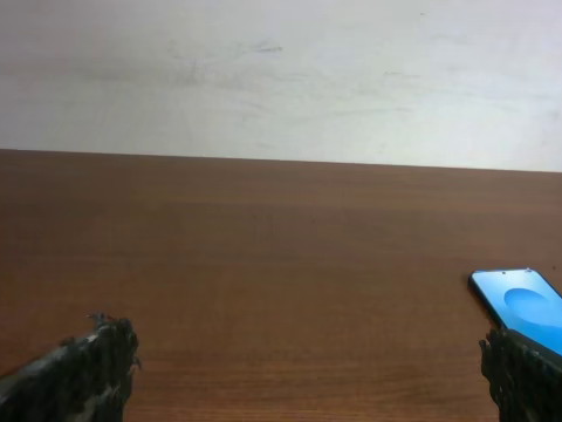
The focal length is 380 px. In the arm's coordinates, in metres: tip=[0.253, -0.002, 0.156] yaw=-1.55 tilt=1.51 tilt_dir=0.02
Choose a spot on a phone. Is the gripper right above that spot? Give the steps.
Phone: pixel (526, 305)
Going straight down, the gripper lands: below the image
Error right in the image ≈ 0.199 m
Error up in the image ≈ 0.195 m
Image right, in the arm's axes = (cos(yaw), sin(yaw)) = (cos(-1.55), sin(-1.55)) = (0.021, -1.000)
Image up, in the arm's axes = (-sin(yaw), cos(yaw)) = (1.000, 0.021)
Move = error right × image right + error up × image up = 0.199 × (0.021, -1.000) + 0.195 × (1.000, 0.021) = (0.199, -0.195) m
New position = tip + move = (0.253, -0.002) + (0.199, -0.195) = (0.452, -0.197) m
Length of the move = √(0.199² + (-0.195)²) = 0.279 m
Lined up (within 0.02 m)? 0.279 ≥ 0.02, so no
